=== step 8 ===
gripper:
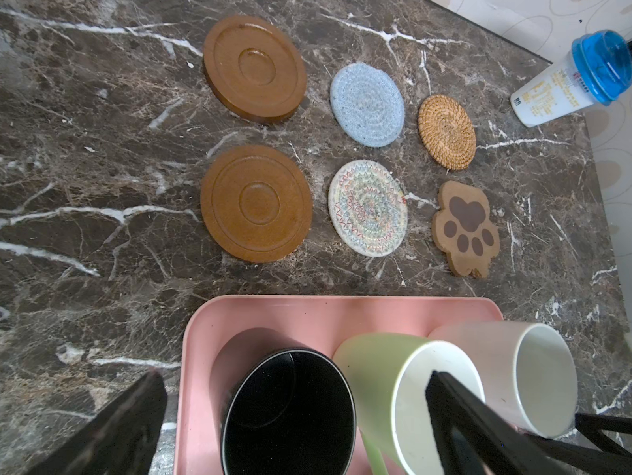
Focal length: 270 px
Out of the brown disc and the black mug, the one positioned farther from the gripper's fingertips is the brown disc.
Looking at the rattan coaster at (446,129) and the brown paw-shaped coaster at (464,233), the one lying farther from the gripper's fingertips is the rattan coaster.
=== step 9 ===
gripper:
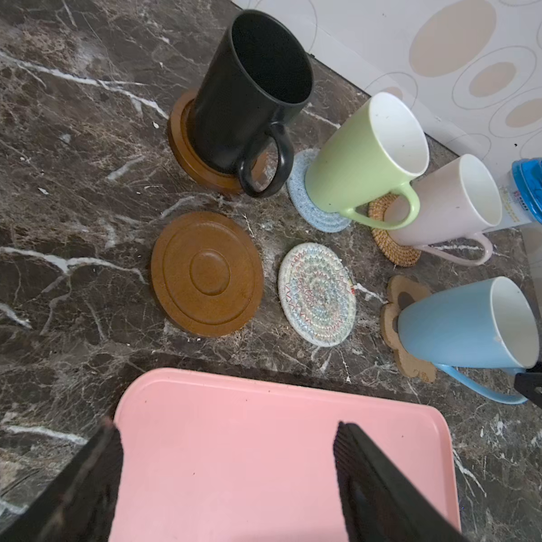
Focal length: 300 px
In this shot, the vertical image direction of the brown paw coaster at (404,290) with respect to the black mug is down.
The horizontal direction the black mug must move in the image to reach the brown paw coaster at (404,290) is right.
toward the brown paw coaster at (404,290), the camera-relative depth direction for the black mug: farther
